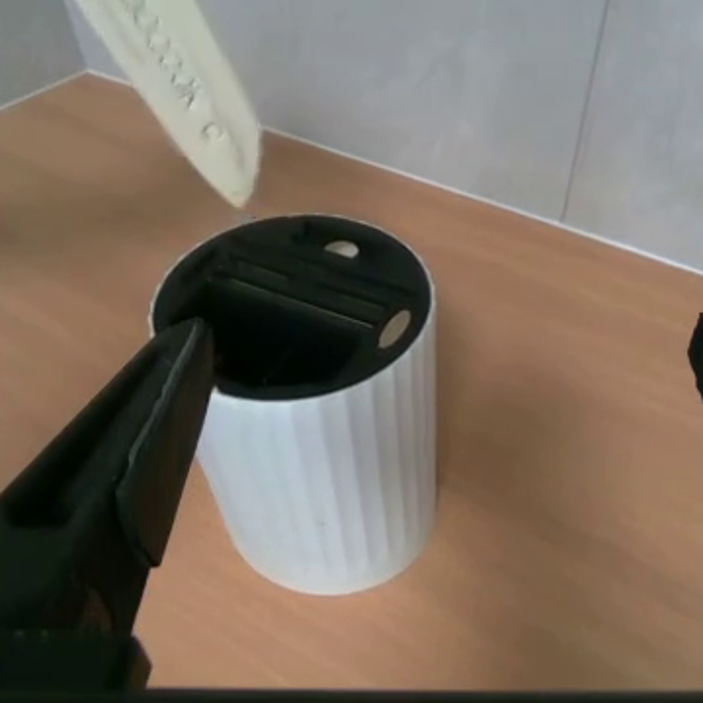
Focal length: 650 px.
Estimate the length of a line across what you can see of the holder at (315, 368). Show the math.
Actual size ≈ 23.7 cm
Edges: (263, 219), (388, 579)
Size in pixels = √((388 - 263)² + (579 - 219)²) = 381 px
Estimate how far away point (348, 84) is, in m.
0.74
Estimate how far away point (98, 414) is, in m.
0.09
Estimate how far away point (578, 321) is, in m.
0.59
